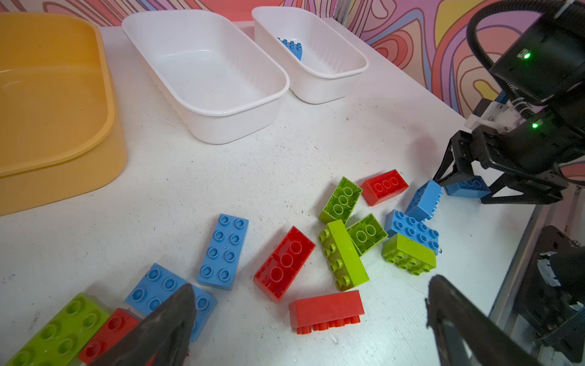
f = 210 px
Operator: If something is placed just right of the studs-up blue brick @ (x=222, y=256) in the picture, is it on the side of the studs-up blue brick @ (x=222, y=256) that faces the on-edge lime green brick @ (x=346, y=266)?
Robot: Yes
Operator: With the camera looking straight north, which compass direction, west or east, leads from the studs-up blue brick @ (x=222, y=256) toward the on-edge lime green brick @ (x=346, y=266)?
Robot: East
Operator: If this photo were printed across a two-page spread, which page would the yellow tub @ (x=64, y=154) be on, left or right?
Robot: Left
